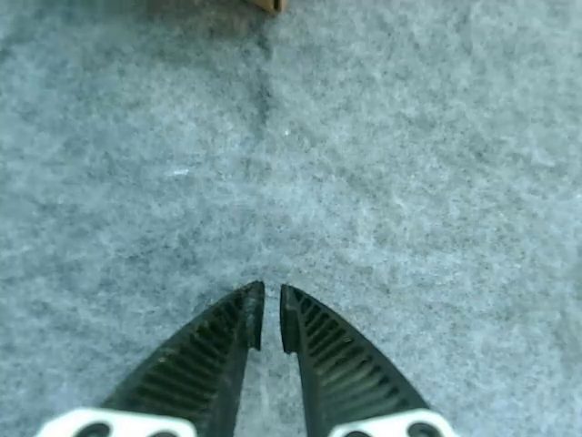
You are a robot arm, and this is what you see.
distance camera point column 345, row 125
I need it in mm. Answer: about 142 millimetres
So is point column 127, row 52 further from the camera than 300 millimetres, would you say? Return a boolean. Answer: false
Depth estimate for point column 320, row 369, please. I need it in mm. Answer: about 91 millimetres
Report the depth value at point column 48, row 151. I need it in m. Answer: about 0.131 metres
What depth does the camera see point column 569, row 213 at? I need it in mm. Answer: about 145 millimetres
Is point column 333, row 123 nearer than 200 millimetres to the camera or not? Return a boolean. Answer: true
